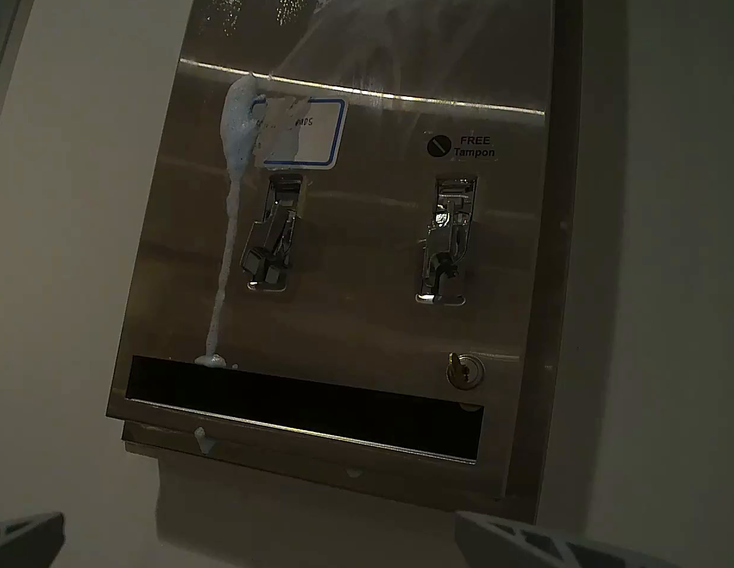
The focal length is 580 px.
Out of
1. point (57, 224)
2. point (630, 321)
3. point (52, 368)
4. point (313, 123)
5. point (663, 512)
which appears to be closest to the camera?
point (663, 512)

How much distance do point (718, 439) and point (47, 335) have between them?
0.57 metres

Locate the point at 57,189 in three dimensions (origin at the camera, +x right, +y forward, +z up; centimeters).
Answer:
(-32.1, 57.5, 10.7)

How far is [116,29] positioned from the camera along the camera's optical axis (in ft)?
2.00

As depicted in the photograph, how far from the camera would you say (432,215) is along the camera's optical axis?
39.9cm

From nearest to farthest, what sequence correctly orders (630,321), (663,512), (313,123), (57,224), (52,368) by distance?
(663,512) → (630,321) → (313,123) → (52,368) → (57,224)

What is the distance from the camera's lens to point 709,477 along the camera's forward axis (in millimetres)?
362

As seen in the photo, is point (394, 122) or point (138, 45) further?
point (138, 45)

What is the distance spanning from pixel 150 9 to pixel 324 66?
27.6 cm

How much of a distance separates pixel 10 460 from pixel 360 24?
1.677ft

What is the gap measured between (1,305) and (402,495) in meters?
0.47

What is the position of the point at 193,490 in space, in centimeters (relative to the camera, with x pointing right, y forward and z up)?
(-13.9, 44.6, -16.8)

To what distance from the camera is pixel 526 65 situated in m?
0.41

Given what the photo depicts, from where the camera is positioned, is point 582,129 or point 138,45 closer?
point 582,129

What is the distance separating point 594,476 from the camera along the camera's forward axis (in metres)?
0.38

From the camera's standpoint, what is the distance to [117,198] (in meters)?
0.55

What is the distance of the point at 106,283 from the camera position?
0.53 metres

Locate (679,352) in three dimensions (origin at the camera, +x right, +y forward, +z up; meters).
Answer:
(0.206, 0.389, -0.042)

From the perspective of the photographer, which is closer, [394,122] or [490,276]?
[490,276]

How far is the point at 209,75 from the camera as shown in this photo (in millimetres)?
485

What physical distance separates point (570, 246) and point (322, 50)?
23.4 centimetres

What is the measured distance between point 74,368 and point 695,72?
571 mm

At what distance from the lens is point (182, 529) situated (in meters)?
0.44
